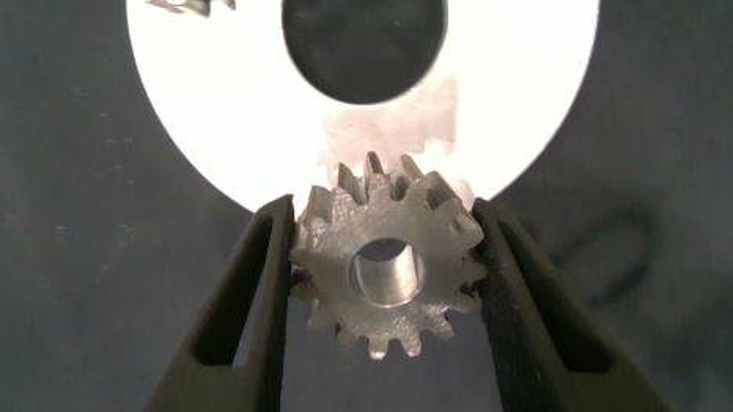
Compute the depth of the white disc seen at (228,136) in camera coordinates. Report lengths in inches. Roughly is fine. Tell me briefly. The z-distance from the camera to the white disc seen at (228,136) is 6 inches.
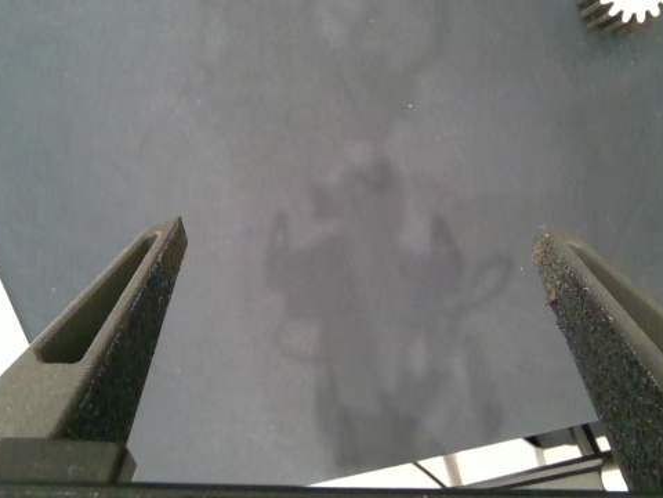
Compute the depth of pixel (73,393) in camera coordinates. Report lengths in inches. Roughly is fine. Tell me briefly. The z-distance from the camera to pixel (73,393) is 3 inches.
